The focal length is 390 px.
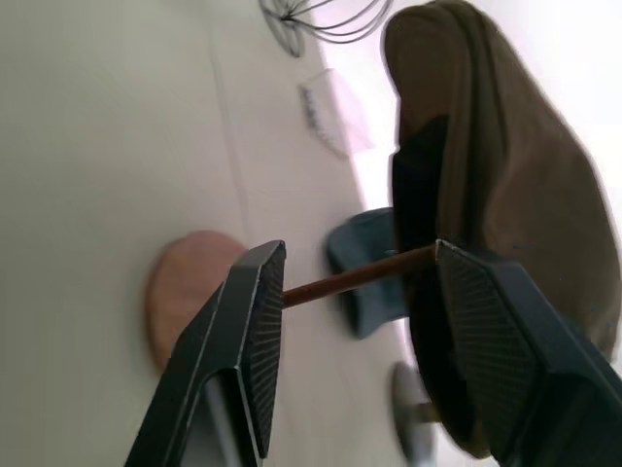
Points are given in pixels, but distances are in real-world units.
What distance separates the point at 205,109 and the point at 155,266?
0.175 meters

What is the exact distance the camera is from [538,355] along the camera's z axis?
5.8 cm

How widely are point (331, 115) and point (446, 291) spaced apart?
0.585 metres

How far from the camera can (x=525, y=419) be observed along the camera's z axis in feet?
0.200

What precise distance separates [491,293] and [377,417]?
48.1 centimetres

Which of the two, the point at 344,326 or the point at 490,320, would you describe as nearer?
the point at 490,320

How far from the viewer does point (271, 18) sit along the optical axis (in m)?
0.590

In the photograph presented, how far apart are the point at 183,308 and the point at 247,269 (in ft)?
0.621

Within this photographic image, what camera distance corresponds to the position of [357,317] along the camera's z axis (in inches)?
19.05

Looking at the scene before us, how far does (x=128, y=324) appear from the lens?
0.726 ft

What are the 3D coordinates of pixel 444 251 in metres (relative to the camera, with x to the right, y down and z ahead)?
(0.035, 0.005, 0.098)

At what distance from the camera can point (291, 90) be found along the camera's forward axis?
0.573m

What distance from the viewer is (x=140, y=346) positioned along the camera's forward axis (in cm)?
22.4

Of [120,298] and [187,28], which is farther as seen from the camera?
[187,28]

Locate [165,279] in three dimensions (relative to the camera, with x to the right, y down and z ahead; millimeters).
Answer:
(-90, 30, 244)

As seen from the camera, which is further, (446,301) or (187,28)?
(187,28)

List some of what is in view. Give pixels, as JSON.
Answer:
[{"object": "rod", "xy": [350, 277]}]

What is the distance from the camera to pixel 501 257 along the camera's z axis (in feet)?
0.254
